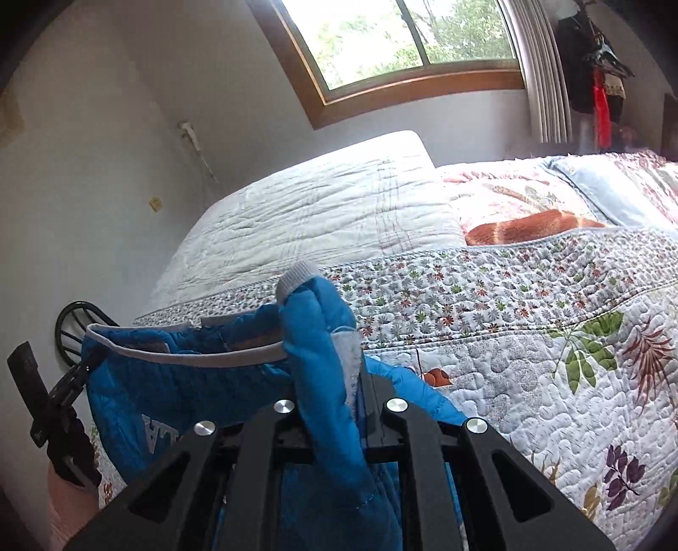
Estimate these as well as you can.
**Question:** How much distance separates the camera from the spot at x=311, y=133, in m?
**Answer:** 1.446 metres

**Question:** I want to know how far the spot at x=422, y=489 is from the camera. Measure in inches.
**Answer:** 1.8 inches

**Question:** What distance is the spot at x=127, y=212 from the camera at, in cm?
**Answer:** 111.4 centimetres

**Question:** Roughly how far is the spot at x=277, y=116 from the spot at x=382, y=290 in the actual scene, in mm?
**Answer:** 1564 millimetres

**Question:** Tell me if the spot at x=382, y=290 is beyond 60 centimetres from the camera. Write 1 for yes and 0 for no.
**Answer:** 0

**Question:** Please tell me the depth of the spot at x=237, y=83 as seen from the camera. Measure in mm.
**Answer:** 1170 millimetres

